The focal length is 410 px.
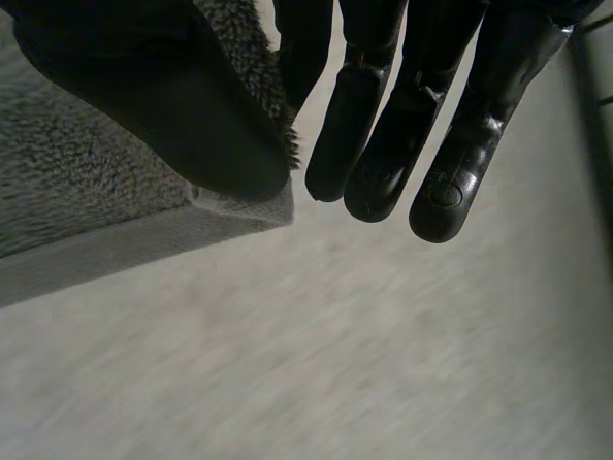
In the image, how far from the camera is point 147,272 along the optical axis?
1.723ft

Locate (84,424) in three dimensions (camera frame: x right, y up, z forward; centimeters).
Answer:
(-26.9, -23.6, 49.1)

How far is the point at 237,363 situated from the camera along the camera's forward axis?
0.576m

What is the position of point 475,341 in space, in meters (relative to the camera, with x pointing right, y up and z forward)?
(0.341, -0.227, 0.813)

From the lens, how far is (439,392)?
762mm

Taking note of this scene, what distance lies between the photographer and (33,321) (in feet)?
1.547

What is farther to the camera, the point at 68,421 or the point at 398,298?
the point at 398,298

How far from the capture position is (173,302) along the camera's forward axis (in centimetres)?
54.4

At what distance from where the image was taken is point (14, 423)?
0.459 meters

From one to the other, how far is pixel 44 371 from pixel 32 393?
2.6 cm

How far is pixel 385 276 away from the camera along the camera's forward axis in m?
0.705

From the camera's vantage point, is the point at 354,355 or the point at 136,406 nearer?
the point at 136,406

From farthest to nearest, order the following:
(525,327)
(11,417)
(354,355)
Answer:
1. (525,327)
2. (354,355)
3. (11,417)

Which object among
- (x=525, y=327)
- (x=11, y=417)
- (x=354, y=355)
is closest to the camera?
(x=11, y=417)

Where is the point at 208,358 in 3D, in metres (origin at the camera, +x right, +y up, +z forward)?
(-0.135, -0.178, 0.563)

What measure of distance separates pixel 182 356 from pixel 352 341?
0.272 meters

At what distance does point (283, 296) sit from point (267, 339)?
0.067m

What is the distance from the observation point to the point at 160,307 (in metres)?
0.536

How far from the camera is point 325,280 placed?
2.126ft

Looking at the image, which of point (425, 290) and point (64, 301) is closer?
point (64, 301)

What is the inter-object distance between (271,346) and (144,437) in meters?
0.201

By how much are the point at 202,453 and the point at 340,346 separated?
0.251m

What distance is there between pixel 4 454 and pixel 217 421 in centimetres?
23.9
